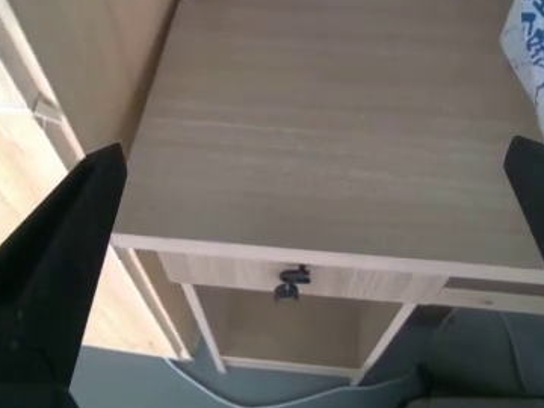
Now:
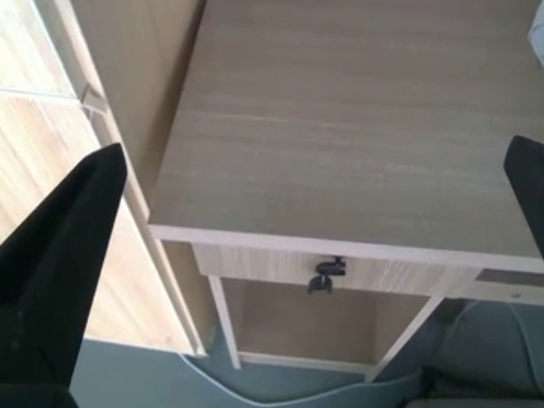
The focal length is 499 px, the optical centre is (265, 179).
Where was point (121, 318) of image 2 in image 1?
[101, 322]
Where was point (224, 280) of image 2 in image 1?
[197, 287]
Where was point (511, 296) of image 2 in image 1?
[483, 303]
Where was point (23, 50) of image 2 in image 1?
out of view
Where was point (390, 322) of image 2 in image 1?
[371, 328]
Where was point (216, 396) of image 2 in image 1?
[201, 401]
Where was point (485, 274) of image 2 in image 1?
[452, 282]
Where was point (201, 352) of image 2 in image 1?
[186, 357]
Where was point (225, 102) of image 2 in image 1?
[191, 108]
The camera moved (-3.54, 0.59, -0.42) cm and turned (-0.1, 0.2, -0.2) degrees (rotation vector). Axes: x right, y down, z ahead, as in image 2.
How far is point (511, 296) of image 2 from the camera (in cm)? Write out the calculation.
Same point in image 1: (483, 303)
Lens distortion: small
Without the rotation = (483, 303) rotated by (0.1, -0.2, 0.2) degrees = (480, 303)
Shift in x = 480 - 511 = -31 px
Pixels from centre = 480 - 265 = 215 px
Depth = (focal length · move right - pixels from centre · move ahead) / shift = (499 · (-3.54) - 215 · (-0.42)) / (-31) = (-1766.46 - (-90.3)) / (-31) = -1676.16 / (-31) = 54.1 cm
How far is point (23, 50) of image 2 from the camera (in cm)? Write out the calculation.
Same point in image 1: out of view, so can't triangulate
Depth ≈ 32.9 cm
